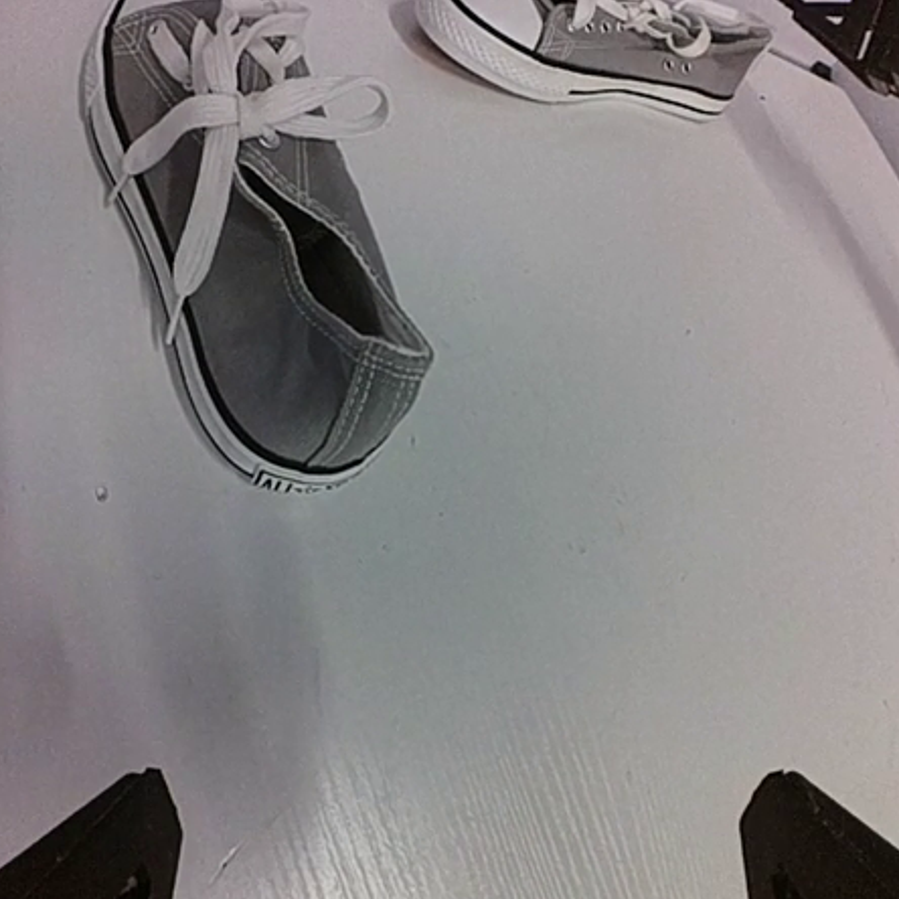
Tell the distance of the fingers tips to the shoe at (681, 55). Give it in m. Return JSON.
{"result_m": 0.427}

